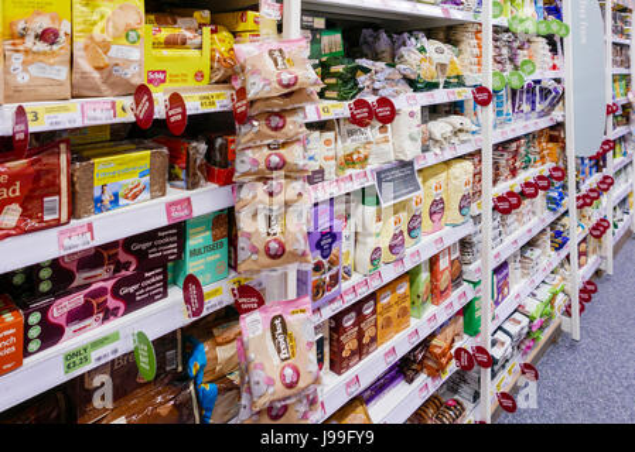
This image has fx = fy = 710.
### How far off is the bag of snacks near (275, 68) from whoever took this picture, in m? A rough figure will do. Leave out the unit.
0.98

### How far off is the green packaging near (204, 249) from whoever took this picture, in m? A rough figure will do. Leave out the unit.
1.08

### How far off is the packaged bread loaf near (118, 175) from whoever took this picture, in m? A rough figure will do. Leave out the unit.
0.94

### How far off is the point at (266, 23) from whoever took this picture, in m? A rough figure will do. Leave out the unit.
1.06

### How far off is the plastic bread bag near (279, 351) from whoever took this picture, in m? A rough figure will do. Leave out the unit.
1.02

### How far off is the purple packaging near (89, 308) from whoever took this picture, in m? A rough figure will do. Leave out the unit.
0.94

